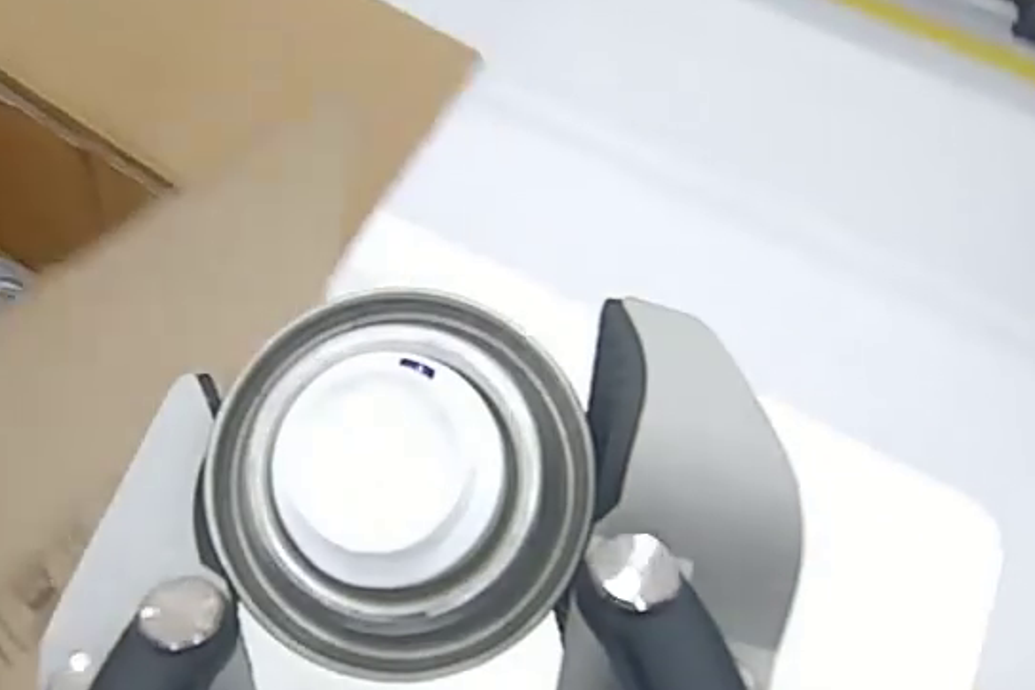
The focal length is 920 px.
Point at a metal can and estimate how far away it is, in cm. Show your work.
Position in the image: (401, 464)
Opposite edges: (354, 671), (447, 297)
Size in the image = sqrt((447 - 354)^2 + (671 - 297)^2) = 385 px
True size: about 3.9 cm
Depth = focal length * true size / size in the image = 920 * 3.9 / 385 = 9.3 cm
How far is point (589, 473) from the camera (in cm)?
9.5
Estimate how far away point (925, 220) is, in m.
1.666
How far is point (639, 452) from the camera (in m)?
0.096
